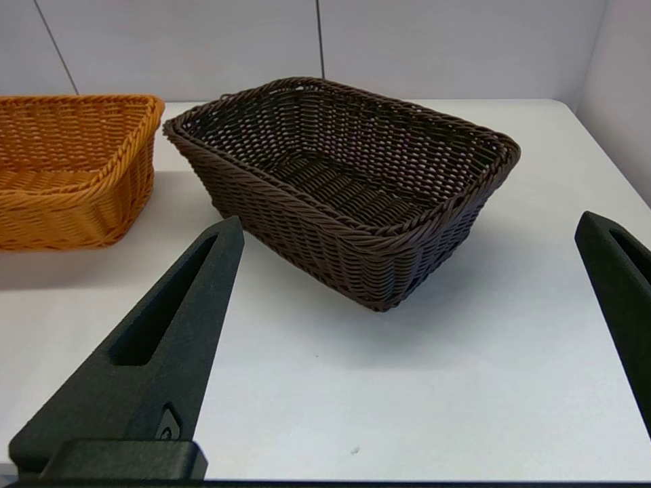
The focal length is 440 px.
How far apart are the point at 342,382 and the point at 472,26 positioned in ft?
1.793

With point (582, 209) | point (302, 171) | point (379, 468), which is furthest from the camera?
point (302, 171)

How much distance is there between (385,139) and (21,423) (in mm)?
384

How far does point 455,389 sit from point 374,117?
0.291 meters

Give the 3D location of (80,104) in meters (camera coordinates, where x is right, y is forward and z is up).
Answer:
(-0.280, 0.531, 0.161)

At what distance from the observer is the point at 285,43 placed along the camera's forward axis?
663 mm

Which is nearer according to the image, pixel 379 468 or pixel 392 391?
pixel 379 468

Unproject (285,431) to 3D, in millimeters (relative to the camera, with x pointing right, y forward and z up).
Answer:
(-25, 286, -121)

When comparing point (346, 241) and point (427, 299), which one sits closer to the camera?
point (346, 241)

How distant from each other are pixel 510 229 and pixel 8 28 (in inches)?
30.89

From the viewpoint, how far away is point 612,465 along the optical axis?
9.54 inches

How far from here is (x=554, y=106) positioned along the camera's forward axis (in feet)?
2.096

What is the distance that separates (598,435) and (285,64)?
2.063 ft

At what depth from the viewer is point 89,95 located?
0.524 meters

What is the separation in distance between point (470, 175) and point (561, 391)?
0.204 m

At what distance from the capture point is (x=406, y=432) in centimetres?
27.5

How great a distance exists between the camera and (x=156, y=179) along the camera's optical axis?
0.559m

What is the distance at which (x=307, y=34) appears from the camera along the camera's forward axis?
0.650 m

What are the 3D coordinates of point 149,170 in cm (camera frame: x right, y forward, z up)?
(-19.4, 50.7, 8.2)

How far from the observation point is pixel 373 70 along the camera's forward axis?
0.672 m

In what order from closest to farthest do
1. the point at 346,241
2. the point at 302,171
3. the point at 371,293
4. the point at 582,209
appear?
the point at 346,241, the point at 371,293, the point at 582,209, the point at 302,171

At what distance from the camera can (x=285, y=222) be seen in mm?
365

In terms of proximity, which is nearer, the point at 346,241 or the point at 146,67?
the point at 346,241
